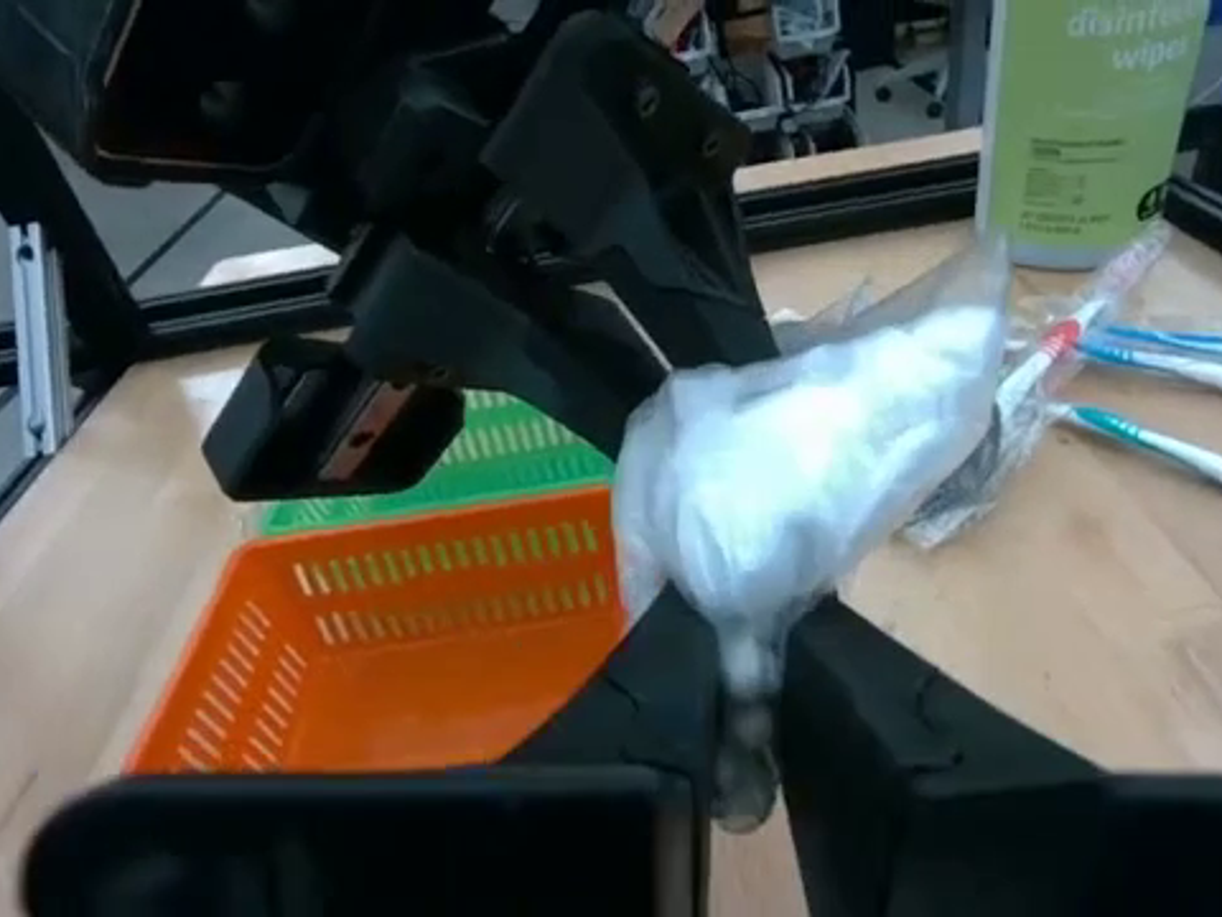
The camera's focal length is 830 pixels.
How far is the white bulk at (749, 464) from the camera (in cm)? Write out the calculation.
Actual size ≈ 3.7 cm
Edges: (643, 403), (880, 539)
Apparent size = √((880 - 643)² + (539 - 403)²) = 273 px
Distance = focal length × actual size / apparent size = 830 × 3.7 / 273 = 11.2 cm
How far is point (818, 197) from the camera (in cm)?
59.6
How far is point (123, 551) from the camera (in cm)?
41.1
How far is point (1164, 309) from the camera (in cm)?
44.0
